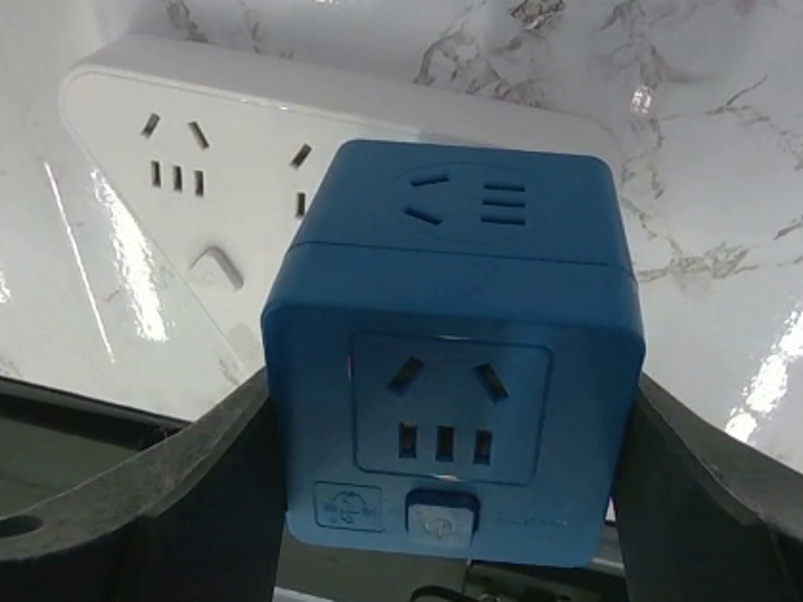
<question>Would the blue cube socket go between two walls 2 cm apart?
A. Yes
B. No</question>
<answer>B. No</answer>
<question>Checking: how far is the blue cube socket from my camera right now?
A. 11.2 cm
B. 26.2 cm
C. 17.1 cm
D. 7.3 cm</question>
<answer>A. 11.2 cm</answer>
